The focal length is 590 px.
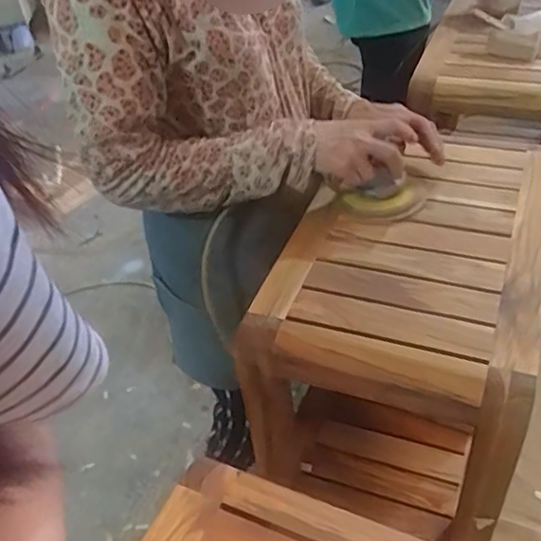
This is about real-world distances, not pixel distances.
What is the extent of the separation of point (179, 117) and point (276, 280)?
0.23 meters

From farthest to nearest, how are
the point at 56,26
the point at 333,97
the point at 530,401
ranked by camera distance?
the point at 333,97
the point at 56,26
the point at 530,401

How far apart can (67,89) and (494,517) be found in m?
0.67

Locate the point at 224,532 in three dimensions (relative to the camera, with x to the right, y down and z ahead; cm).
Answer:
(-3.7, 21.1, 46.9)

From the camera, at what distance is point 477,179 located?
0.82 metres

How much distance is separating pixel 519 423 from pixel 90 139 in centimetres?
53.3

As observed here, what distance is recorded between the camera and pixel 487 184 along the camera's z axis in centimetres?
80.9

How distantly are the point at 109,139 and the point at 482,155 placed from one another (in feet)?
1.70

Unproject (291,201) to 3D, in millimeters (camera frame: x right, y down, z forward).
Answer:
(26, -87, 748)

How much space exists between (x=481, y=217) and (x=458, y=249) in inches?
2.88

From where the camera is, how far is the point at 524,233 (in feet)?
2.46

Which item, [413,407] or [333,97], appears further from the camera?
[333,97]

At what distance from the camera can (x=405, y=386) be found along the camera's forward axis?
1.895 feet

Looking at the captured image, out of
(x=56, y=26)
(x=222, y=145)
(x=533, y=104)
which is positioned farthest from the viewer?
(x=533, y=104)

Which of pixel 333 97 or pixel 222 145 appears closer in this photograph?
pixel 222 145

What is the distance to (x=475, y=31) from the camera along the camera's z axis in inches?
47.94

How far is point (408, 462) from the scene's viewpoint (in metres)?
0.86

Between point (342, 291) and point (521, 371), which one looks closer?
point (521, 371)

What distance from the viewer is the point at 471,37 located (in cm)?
124.0

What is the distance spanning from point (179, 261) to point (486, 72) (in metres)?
0.69

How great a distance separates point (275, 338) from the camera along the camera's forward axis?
63.1cm

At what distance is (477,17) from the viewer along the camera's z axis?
3.933ft

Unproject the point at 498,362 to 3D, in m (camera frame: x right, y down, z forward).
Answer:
(0.222, 0.089, 0.568)
